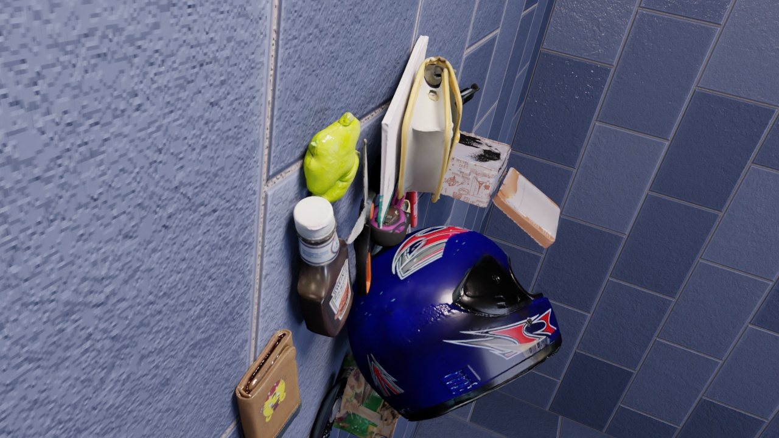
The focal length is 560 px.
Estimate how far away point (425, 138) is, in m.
0.674
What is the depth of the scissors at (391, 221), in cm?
83.3
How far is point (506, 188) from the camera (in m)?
0.984
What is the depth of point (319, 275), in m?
0.551
